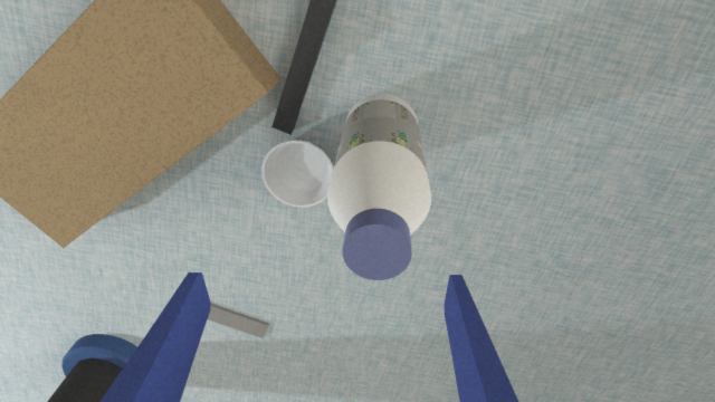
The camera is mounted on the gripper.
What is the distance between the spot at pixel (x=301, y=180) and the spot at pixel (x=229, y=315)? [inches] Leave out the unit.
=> 6.8
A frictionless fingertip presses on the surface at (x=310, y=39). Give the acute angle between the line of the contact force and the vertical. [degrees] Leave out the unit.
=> 0
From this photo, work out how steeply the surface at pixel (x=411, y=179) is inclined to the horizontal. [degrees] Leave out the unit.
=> 65
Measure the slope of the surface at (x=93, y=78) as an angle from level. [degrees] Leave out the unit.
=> 0
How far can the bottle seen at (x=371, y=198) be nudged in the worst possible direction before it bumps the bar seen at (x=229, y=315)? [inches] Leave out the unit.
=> 8.1
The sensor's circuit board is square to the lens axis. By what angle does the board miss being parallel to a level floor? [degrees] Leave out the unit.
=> 30
